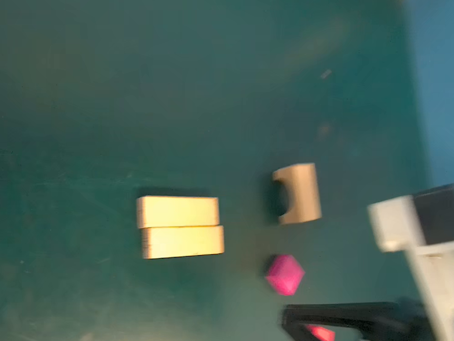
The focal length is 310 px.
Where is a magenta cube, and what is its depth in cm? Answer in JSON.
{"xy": [286, 271], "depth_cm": 33.3}
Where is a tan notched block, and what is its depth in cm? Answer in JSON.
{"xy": [165, 241], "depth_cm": 26.0}
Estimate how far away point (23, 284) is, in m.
0.215
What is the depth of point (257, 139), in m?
0.344
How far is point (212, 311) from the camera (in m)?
0.295
